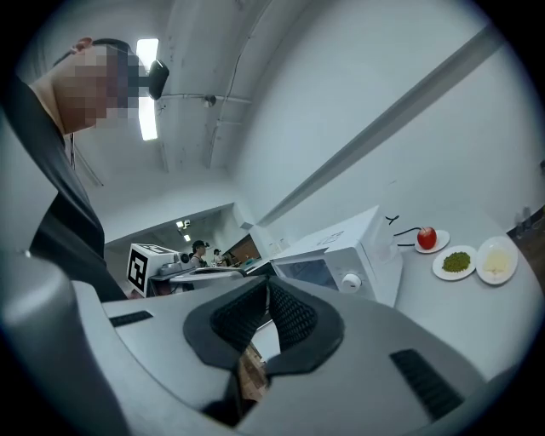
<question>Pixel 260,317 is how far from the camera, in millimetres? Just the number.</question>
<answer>92</answer>
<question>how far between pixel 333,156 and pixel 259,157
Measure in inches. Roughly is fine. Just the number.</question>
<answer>49</answer>
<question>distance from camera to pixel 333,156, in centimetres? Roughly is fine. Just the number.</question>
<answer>113</answer>
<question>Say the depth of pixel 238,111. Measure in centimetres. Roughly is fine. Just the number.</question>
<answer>180</answer>
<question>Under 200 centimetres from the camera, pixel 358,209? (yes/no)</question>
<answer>yes</answer>
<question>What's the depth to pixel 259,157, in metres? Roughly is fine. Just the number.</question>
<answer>2.00</answer>
